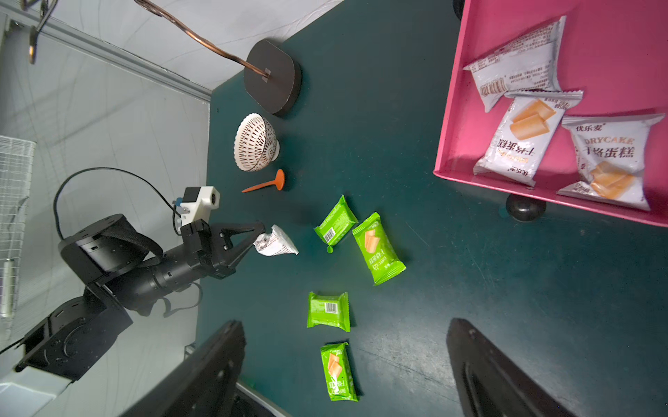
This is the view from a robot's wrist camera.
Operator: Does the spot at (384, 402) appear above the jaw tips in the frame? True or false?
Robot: False
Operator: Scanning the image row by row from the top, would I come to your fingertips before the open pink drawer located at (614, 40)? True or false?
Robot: False
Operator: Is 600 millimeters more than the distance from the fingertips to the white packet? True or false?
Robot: True
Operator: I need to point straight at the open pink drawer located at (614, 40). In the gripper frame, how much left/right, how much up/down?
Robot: Right: 217 millimeters and up: 114 millimeters
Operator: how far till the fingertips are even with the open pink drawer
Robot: 159 millimeters
